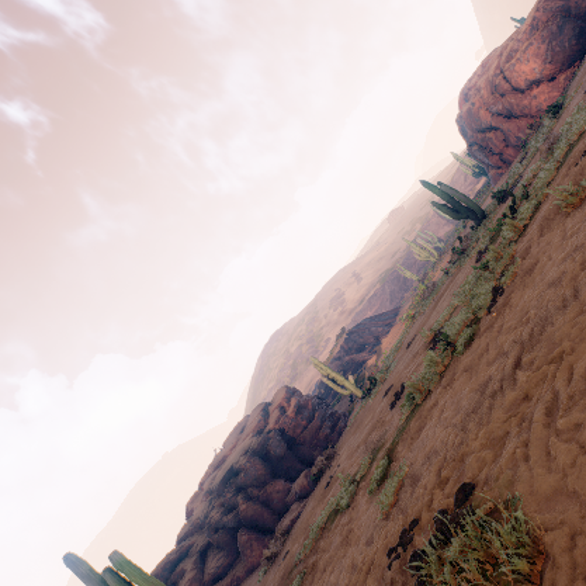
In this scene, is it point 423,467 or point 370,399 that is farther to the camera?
point 370,399

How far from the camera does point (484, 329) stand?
6.48 meters

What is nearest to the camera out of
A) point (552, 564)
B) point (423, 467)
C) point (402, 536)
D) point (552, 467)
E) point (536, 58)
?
point (552, 564)

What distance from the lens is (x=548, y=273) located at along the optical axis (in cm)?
490

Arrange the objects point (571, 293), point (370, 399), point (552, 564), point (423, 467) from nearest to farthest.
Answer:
point (552, 564)
point (571, 293)
point (423, 467)
point (370, 399)

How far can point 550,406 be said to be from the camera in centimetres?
312

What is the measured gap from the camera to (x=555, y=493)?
8.19ft

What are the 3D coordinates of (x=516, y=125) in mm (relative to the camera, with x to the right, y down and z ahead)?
(11884, -8862, 21625)

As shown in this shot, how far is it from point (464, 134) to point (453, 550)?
27025 millimetres

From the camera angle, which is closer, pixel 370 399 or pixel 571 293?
pixel 571 293

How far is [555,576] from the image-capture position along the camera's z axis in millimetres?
2119

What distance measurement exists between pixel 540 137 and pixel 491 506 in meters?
15.3

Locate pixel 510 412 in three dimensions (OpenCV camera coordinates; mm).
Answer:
(1885, 1006, 3772)

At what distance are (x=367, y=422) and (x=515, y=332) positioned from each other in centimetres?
940

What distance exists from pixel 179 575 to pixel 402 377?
1539cm

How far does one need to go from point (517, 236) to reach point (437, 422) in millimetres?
4365

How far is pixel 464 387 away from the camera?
18.5ft

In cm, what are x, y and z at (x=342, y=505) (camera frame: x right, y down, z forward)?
(101, 391, 888)

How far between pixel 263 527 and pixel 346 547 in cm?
1412

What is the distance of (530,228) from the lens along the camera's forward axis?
7.53 m

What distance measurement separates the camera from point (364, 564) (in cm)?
546

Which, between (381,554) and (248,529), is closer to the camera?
(381,554)

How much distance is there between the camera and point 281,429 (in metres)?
22.4
